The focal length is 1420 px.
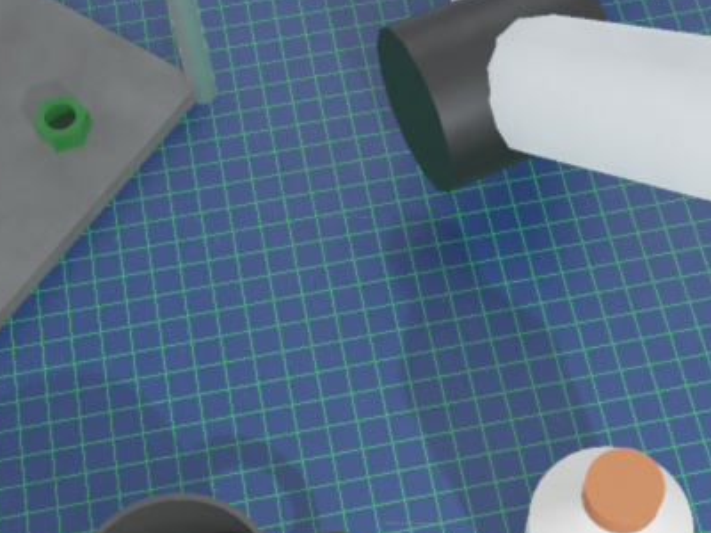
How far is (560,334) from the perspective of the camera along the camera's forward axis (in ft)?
2.359

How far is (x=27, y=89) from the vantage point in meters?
0.792

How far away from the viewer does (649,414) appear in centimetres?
69.6

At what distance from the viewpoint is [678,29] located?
807 millimetres

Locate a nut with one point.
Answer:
(57, 112)

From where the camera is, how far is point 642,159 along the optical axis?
22.99 inches
